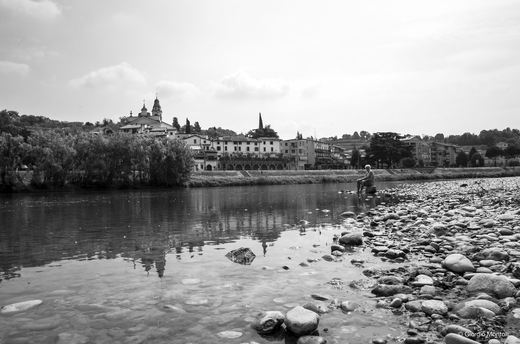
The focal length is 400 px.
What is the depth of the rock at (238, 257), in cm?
244.0
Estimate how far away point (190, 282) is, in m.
1.92
